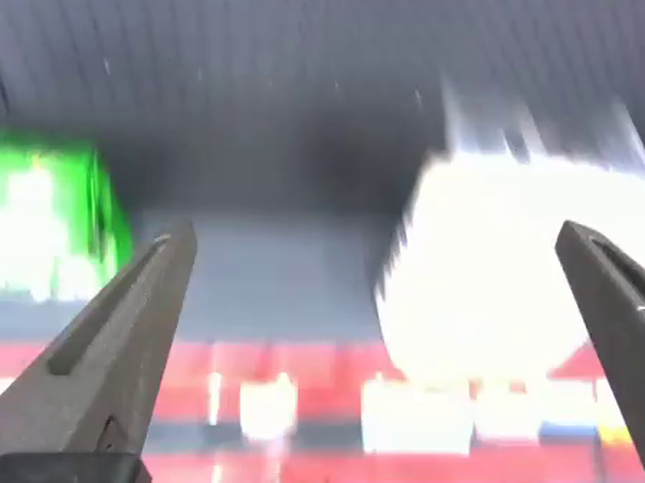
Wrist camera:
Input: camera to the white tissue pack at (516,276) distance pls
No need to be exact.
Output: ~28 cm
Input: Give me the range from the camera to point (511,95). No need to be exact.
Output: ~53 cm
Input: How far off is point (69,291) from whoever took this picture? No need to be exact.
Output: ~38 cm
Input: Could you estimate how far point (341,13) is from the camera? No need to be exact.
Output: ~46 cm
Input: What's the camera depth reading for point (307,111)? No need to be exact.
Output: ~54 cm
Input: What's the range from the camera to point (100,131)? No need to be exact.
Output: ~51 cm
